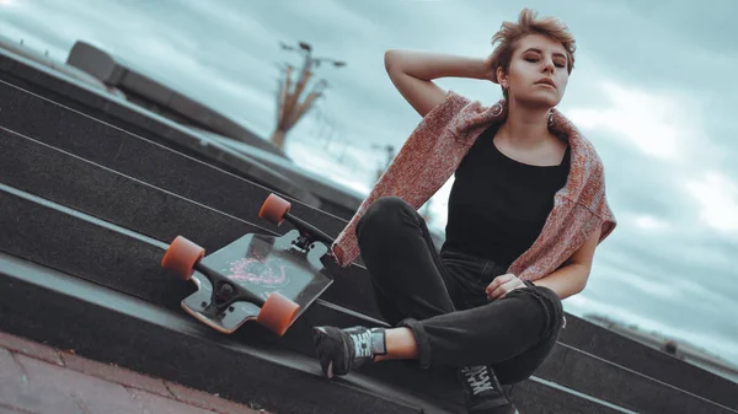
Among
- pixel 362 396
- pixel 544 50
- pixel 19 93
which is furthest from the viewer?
pixel 19 93

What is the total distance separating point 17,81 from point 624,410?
14.3 ft

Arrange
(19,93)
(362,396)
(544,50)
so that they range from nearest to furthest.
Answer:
(362,396) → (544,50) → (19,93)

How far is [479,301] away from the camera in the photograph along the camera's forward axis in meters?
3.02

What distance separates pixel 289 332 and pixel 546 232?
1.16 meters

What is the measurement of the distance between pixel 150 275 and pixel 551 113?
75.7 inches

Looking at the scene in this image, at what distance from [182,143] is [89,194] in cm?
205

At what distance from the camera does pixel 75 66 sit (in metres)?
8.23

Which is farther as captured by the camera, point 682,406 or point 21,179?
point 682,406

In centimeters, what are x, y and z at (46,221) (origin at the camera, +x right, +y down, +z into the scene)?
(-125, 6, 275)

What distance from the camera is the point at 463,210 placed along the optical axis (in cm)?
318

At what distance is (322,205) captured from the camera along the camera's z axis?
672cm

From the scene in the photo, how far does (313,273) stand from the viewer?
3.14 meters

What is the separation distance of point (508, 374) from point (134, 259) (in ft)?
5.10

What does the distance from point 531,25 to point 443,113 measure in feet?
1.84

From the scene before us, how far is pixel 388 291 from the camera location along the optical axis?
2.86 m

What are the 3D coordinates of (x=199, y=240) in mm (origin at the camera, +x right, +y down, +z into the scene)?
(-767, 151, 3229)

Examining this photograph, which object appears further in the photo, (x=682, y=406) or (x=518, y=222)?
(x=682, y=406)

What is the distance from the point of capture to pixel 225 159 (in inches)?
214

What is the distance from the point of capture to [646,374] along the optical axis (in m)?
5.57

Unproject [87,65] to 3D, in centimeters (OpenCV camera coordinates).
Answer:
(-317, -160, 804)

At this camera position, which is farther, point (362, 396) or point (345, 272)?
point (345, 272)

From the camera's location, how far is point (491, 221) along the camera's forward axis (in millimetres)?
3104
